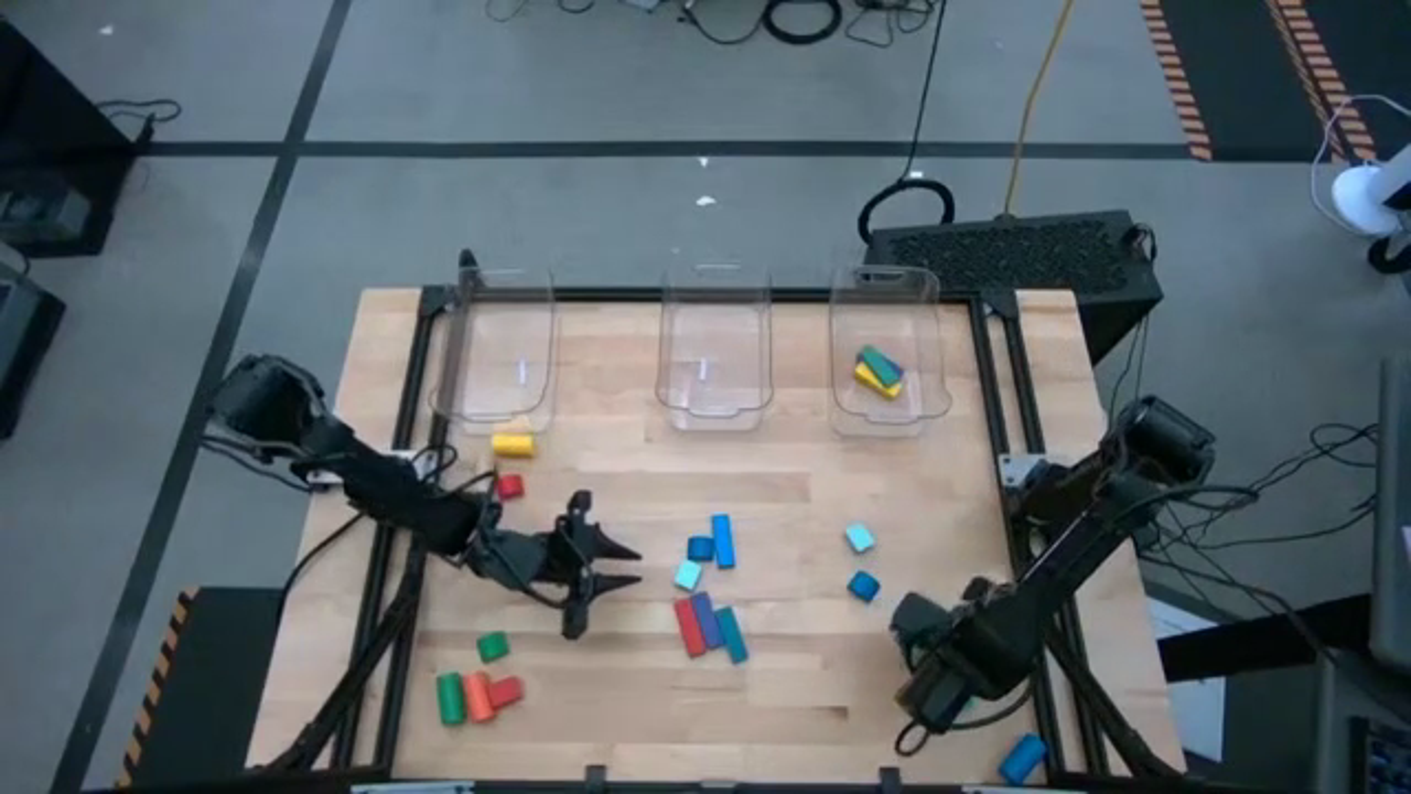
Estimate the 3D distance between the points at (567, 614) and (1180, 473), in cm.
65.8
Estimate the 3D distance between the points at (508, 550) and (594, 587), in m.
0.14
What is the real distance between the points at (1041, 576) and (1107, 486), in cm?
10.3
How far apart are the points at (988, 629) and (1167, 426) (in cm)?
25.3
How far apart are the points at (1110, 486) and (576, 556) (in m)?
0.55
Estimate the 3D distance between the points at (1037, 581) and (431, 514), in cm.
63.5
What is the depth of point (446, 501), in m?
0.80
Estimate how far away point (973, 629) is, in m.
0.67
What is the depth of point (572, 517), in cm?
83.5
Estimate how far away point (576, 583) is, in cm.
86.9
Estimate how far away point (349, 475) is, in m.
0.71
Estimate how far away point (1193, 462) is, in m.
0.65
